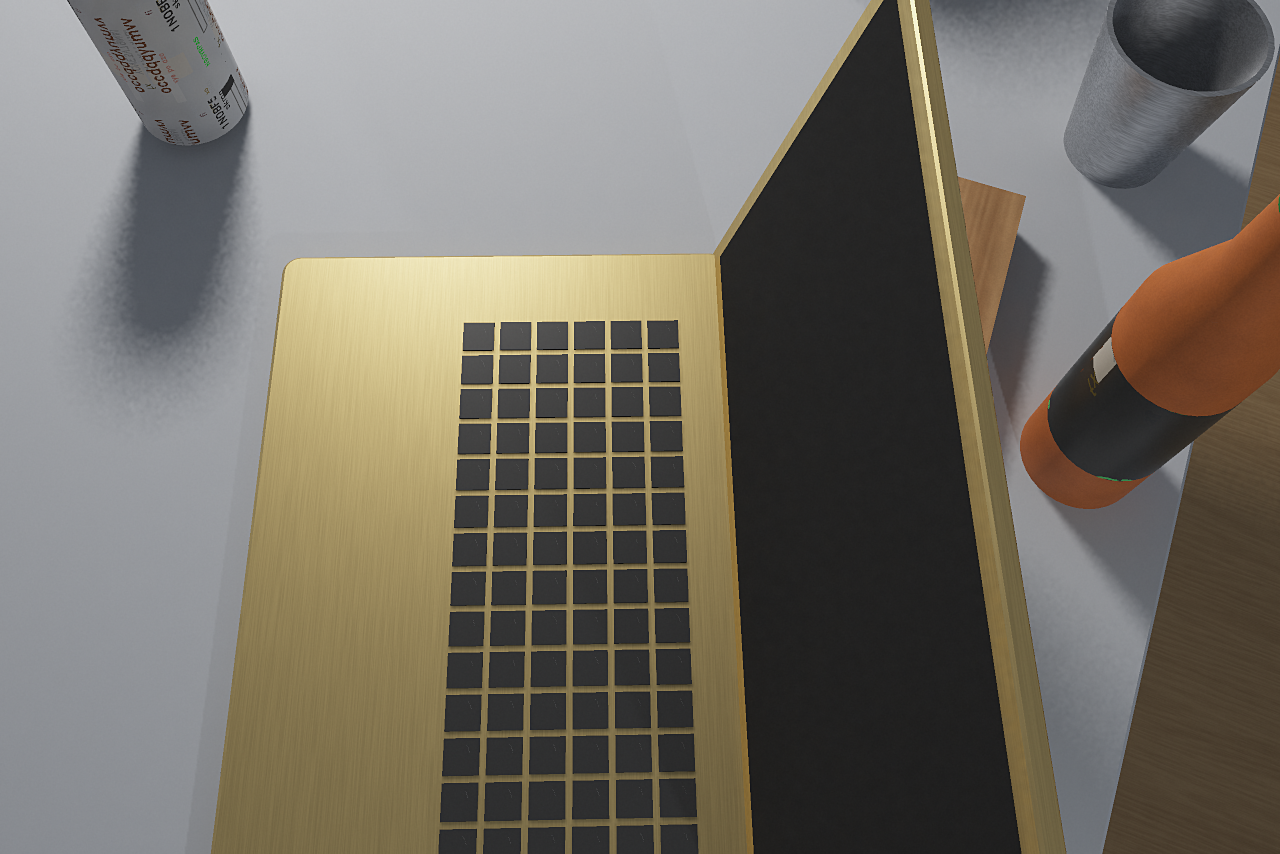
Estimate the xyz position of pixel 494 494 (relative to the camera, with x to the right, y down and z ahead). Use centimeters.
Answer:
(-7.1, 3.3, 53.7)

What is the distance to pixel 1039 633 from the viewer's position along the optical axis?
52.6 centimetres

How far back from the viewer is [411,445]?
0.546 metres

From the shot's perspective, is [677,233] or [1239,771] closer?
[677,233]

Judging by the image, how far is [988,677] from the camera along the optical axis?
31.2 cm

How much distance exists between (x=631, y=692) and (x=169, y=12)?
39.8cm

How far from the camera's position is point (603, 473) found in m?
0.541

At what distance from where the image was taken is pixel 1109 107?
22.62 inches

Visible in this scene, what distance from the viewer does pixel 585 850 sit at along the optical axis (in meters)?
0.473

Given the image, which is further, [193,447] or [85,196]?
[85,196]

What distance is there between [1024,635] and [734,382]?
0.255 metres

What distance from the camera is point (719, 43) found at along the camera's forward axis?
2.179 ft

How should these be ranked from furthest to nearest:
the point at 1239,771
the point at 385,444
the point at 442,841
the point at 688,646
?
the point at 1239,771 → the point at 385,444 → the point at 688,646 → the point at 442,841

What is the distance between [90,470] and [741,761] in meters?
0.349

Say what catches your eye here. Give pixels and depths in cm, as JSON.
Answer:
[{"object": "cup", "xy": [1150, 113], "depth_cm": 55.8}]

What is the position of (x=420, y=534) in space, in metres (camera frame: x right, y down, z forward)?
(-0.105, 0.051, 0.528)

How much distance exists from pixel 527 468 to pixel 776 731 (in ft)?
0.577

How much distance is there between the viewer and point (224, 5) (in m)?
0.670
